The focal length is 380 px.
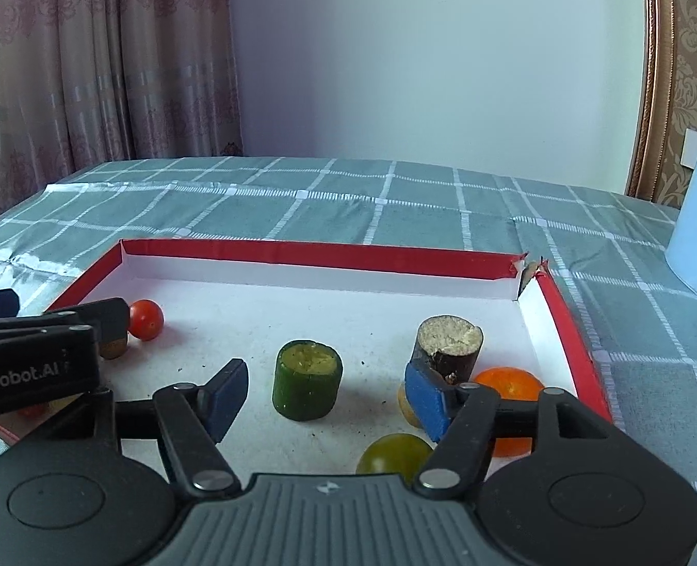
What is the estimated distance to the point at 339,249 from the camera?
26.1cm

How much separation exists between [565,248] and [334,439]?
29.3cm

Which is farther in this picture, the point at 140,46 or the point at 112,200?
the point at 140,46

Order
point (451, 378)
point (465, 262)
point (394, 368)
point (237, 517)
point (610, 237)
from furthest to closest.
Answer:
point (610, 237)
point (465, 262)
point (394, 368)
point (451, 378)
point (237, 517)

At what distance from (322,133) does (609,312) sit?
1.041 meters

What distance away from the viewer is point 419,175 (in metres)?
0.497

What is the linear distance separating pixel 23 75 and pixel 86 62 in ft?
0.568

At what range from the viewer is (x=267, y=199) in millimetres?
419

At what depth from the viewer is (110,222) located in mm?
379

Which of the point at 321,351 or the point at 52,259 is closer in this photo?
the point at 321,351

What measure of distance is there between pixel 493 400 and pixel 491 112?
980 millimetres

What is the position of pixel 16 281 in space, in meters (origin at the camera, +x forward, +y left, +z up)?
(0.273, 0.322, -0.001)

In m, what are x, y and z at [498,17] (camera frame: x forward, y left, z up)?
(0.740, -0.385, 0.652)

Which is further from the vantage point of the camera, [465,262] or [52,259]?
[52,259]

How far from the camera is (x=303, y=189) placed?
0.443 meters

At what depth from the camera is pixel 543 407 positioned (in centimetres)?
7.9

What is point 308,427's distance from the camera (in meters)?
0.178

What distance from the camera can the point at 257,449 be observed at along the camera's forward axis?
0.545 ft

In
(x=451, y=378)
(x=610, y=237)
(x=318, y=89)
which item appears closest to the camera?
(x=451, y=378)

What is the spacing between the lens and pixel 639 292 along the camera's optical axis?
275 mm

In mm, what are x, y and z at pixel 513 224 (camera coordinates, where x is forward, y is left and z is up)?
(375, -173, 60)

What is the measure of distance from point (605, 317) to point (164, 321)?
320 mm

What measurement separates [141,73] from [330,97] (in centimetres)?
55.2
